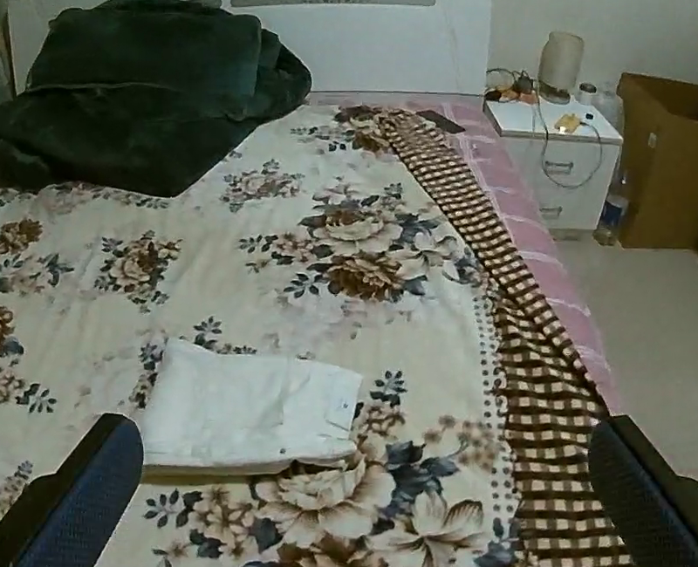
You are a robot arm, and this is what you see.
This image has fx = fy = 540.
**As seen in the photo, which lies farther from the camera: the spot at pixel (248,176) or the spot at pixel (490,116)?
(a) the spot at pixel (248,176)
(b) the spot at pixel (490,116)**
(b)

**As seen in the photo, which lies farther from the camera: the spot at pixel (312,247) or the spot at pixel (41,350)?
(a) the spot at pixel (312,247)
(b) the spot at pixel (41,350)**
(a)

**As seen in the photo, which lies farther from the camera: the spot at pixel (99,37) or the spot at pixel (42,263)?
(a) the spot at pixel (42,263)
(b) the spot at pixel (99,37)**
(b)

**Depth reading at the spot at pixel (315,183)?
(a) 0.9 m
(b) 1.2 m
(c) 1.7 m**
(b)

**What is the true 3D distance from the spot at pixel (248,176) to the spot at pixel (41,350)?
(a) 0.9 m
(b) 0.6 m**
(b)

